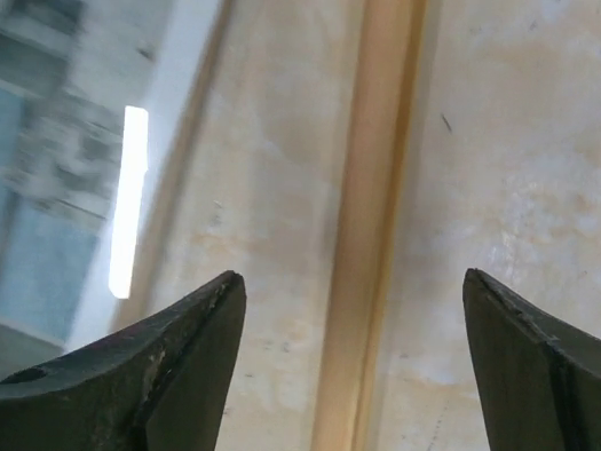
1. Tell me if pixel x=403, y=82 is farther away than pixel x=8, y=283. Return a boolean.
false
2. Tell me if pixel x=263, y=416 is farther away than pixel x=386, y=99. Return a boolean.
true
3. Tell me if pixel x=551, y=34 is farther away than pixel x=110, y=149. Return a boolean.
false
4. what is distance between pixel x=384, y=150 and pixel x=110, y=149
3.9 in
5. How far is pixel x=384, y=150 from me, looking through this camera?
6.8 in
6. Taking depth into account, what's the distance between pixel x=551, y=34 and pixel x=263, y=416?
7.0 in
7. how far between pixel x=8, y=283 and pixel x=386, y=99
6.2 in
